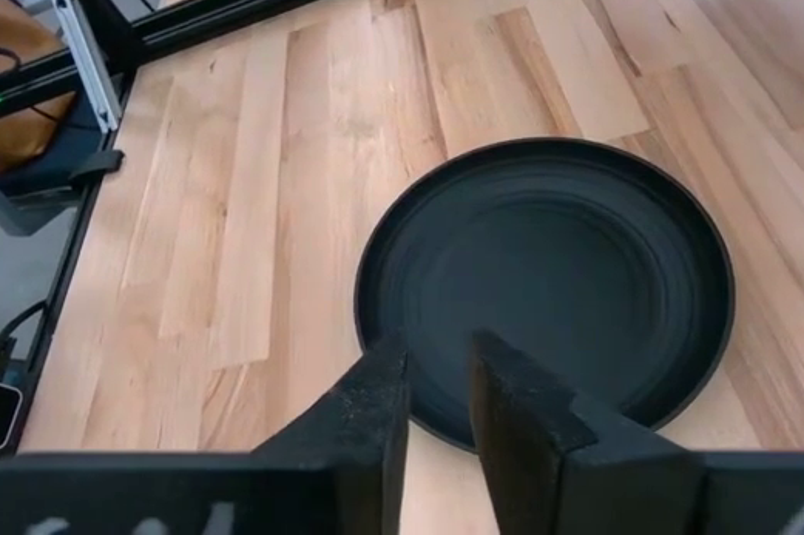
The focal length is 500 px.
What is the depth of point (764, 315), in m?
0.25
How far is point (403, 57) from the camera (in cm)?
44.7
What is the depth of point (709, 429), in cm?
23.2
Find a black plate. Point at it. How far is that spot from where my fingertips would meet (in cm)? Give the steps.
Where the fingertips would meet: at (442, 346), depth ≈ 10.9 cm
Black plate: at (547, 244), depth ≈ 30.0 cm
Forward = object depth - fingertip depth = 30.0 - 10.9 = 19.1 cm
Right of the fingertips ≈ 8.1 cm
Down from the fingertips ≈ -2.9 cm
Total distance = √(forward² + right² + down²) = √(19.1² + 8.1² + (-2.9)²) = 20.9 cm
